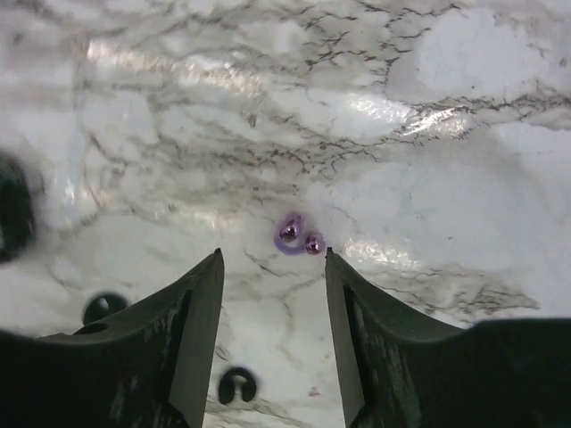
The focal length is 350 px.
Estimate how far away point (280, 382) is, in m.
0.238
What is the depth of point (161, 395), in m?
0.074
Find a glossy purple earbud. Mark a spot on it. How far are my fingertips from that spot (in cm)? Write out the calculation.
Where the fingertips would meet: at (273, 262), depth ≈ 14.9 cm
Glossy purple earbud: at (290, 227), depth ≈ 20.7 cm
Forward = object depth - fingertip depth = 20.7 - 14.9 = 5.8 cm
Right of the fingertips ≈ 0.8 cm
Down from the fingertips ≈ -1.3 cm
Straight-line distance = √(forward² + right² + down²) = √(5.8² + 0.8² + (-1.3)²) = 6.0 cm
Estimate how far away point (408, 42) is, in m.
0.180
